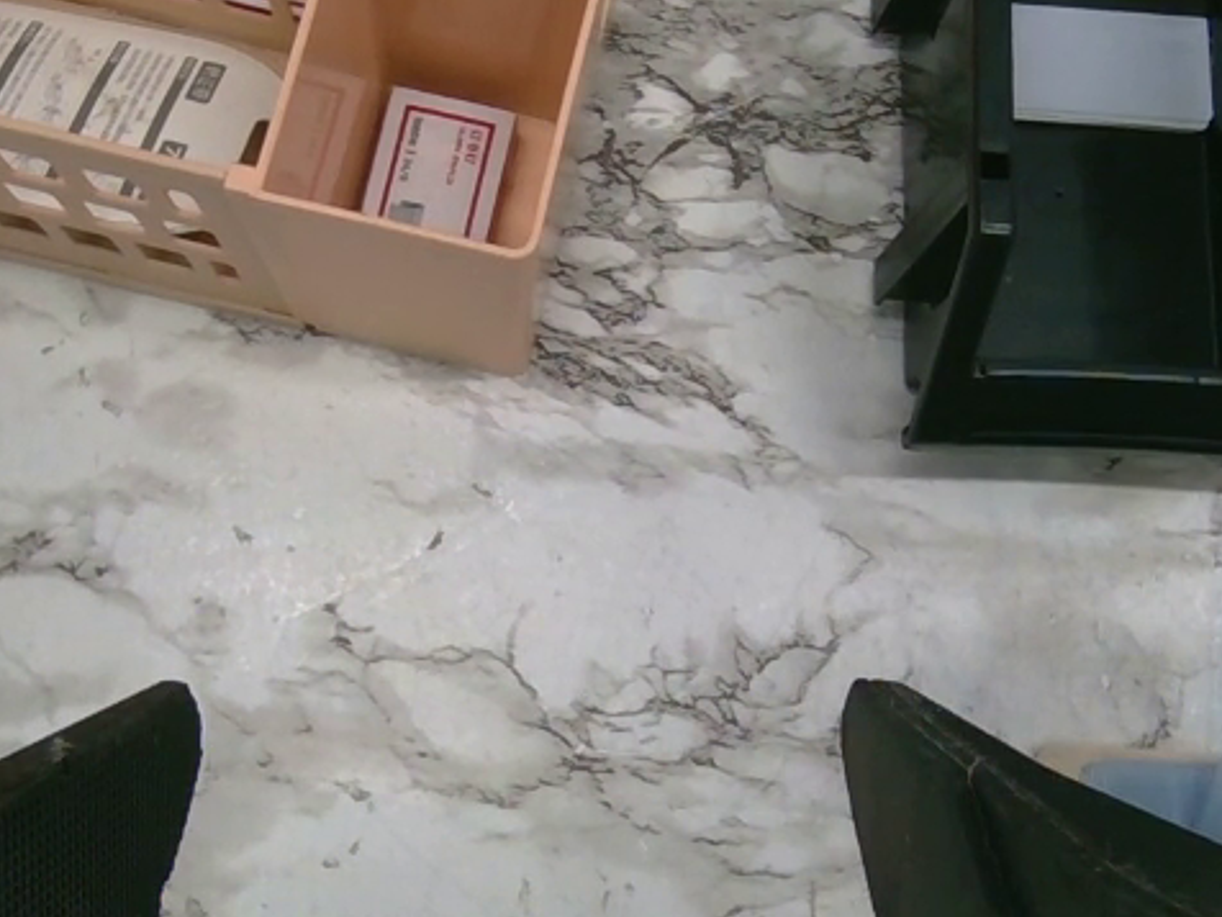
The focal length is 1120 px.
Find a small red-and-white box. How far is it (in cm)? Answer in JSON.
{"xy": [447, 139], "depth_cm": 32.1}
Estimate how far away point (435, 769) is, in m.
0.315
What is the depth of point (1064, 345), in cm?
33.9
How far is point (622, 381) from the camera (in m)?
0.333
